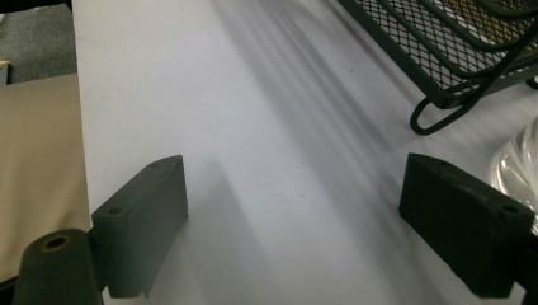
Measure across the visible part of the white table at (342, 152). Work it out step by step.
Actual size: about 17.0 cm
Edges: (85, 152), (494, 152)
Size in pixels = 494 - 85 = 409 px
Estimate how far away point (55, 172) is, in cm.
21.5
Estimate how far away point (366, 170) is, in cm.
10.8
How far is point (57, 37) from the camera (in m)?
1.24
